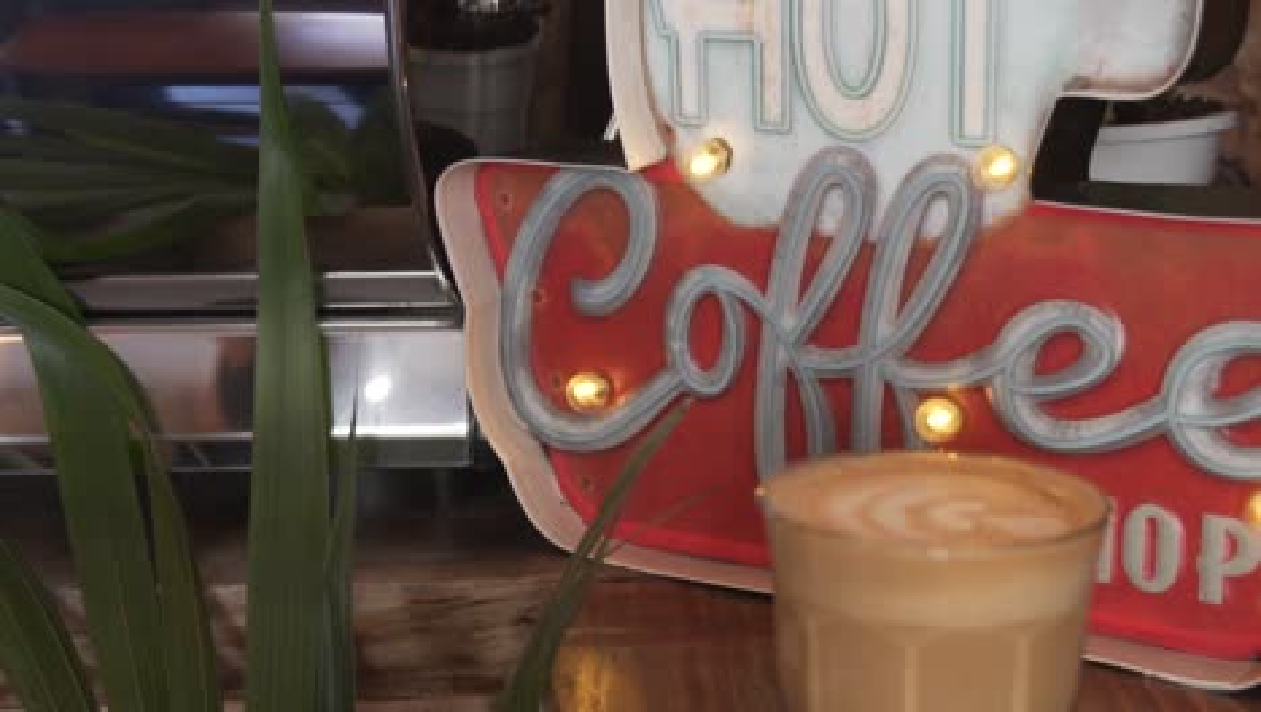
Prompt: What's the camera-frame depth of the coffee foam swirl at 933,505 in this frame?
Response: 654 mm

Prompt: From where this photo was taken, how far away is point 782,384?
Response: 732 mm

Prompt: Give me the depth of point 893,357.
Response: 714 mm

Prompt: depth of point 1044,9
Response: 672 mm

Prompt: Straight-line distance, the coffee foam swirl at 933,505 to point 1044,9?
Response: 130 mm

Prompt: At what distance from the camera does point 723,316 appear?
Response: 737 mm

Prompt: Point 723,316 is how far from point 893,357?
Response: 52 mm

